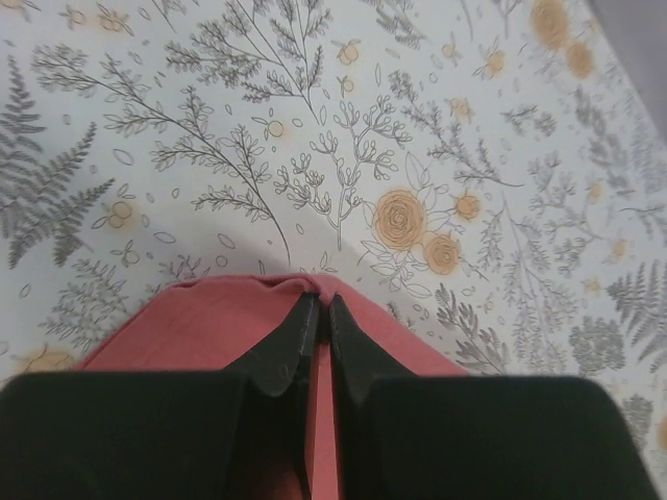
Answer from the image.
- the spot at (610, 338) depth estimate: 0.346 meters
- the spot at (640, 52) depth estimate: 0.346 meters
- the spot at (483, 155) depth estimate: 0.289 meters
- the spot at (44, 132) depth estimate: 0.192 meters
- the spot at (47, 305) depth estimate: 0.195 meters
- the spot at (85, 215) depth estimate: 0.200 meters
